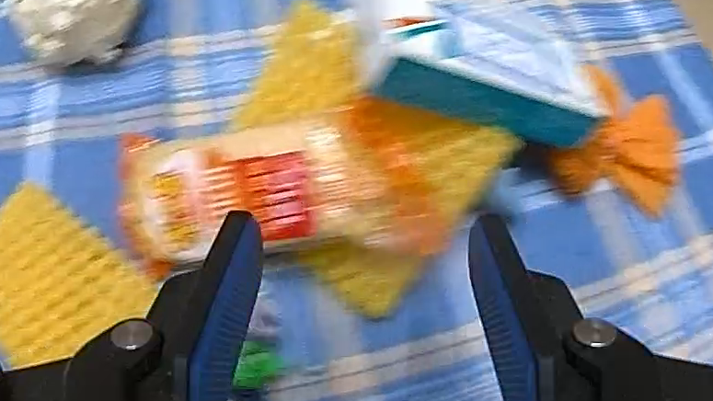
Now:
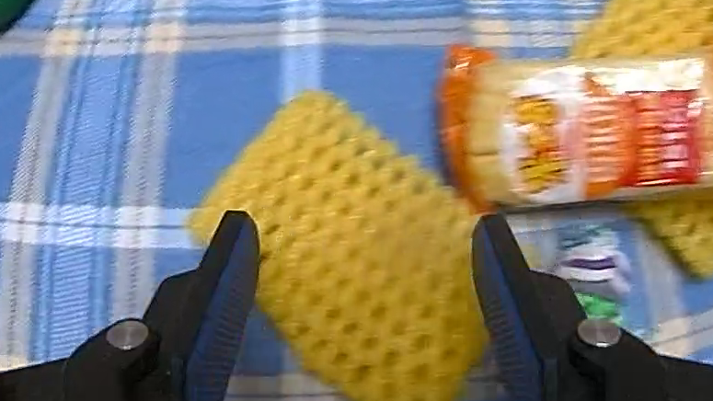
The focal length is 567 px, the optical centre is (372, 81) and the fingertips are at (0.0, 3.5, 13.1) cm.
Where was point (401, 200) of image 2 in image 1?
[85, 264]
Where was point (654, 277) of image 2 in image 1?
[330, 318]
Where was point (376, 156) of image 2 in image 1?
[67, 230]
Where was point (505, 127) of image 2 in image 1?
[148, 200]
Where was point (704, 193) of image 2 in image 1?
[338, 242]
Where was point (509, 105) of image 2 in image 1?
[148, 181]
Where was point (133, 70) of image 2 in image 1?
out of view
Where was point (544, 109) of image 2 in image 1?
[174, 183]
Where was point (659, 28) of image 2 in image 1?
[300, 93]
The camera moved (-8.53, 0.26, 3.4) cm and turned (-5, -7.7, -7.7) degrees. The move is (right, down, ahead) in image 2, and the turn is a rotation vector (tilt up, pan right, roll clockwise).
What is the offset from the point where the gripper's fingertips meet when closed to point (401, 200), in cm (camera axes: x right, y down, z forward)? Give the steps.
Match in image 1: (85, 264)
Lens distortion: too large to triangulate
Depth by eye ≈ 14.2 cm
Right of the camera = (x − centre x) × depth / focal length = (401 − 372) × 14.2 / 567 = 0.7 cm
Down from the camera = (y − centre y) × depth / focal length = (200 − 81) × 14.2 / 567 = 3.0 cm
Offset = (right, down, depth) − fingertips = (0.7, 3.0, 14.2) − (0.0, 3.5, 13.1) = (0.7, -0.5, 1.1) cm
Between the fingers? maybe
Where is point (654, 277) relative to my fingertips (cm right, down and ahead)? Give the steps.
Match in image 1: (330, 318)
Lens distortion: too large to triangulate
Depth by eye ≈ 14.9 cm
Right of the camera ≈ 8.6 cm
Down from the camera ≈ 5.9 cm
Offset = (right, down, depth) − fingertips = (8.6, 5.9, 14.9) − (0.0, 3.5, 13.1) = (8.6, 2.4, 1.8) cm
Between the fingers? no
